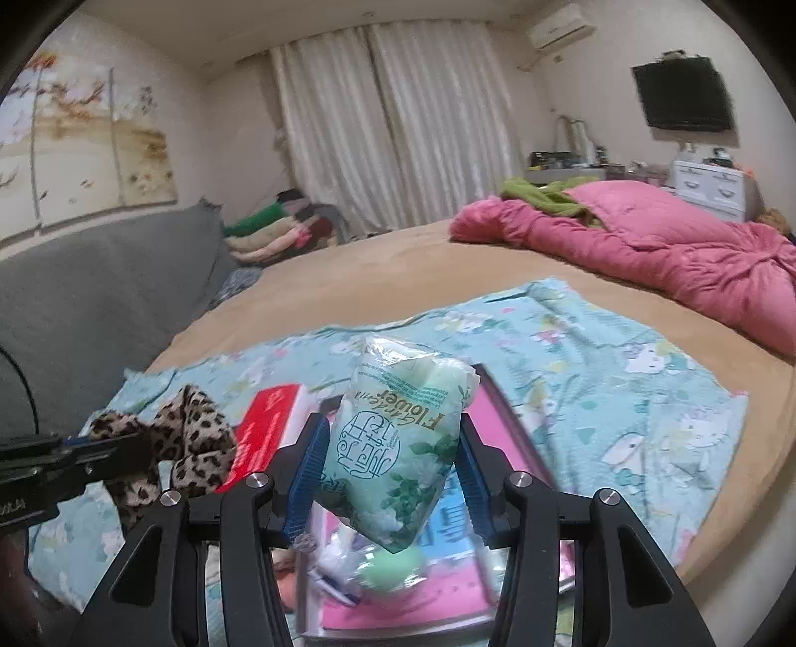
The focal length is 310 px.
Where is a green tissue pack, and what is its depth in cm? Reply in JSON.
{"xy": [398, 448], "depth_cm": 10.2}
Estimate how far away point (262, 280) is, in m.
1.44
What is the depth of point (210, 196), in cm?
198.5
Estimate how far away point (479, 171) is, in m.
2.65
